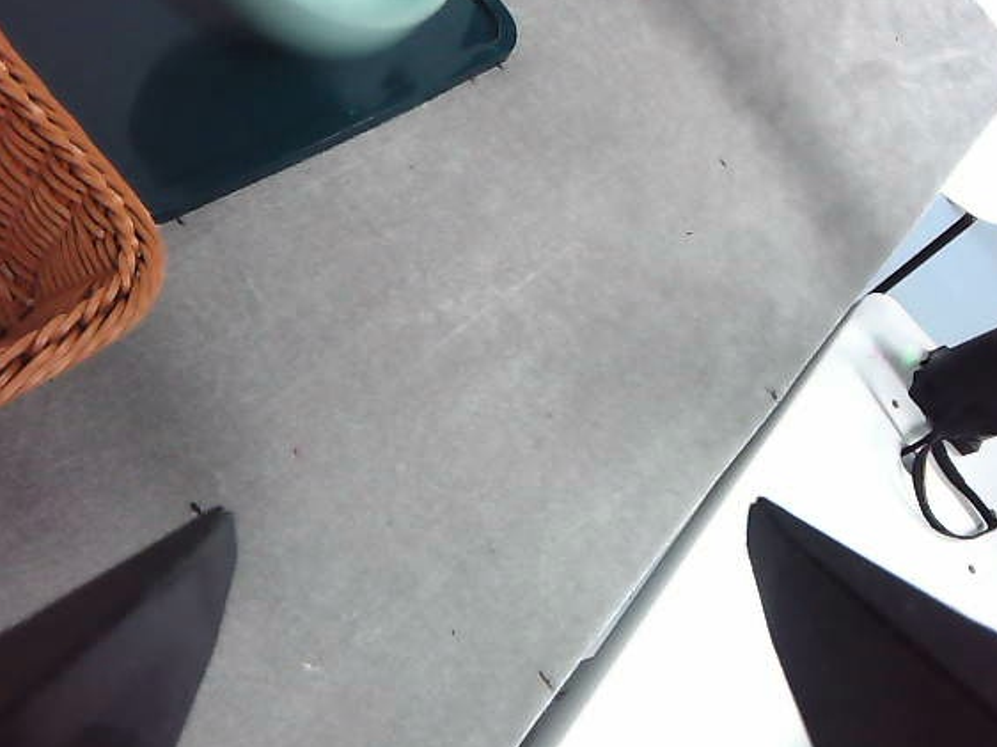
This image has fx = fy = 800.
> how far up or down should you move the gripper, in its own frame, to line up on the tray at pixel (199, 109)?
up by 37 millimetres
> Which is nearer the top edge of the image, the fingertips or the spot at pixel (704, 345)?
the spot at pixel (704, 345)
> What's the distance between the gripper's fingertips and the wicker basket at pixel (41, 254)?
238 millimetres
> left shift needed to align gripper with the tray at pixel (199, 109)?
yes
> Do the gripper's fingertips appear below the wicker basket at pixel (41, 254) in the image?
yes
